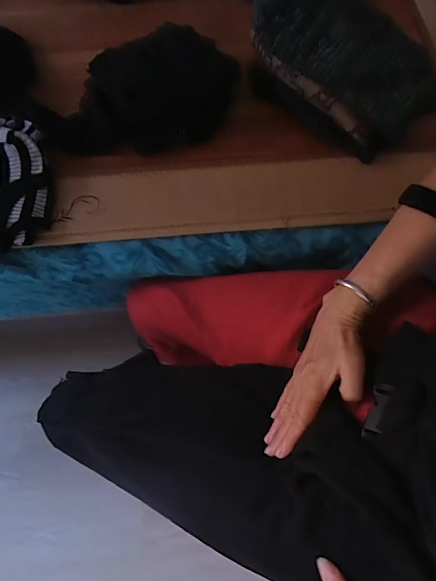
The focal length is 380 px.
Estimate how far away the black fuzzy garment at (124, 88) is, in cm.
58.9
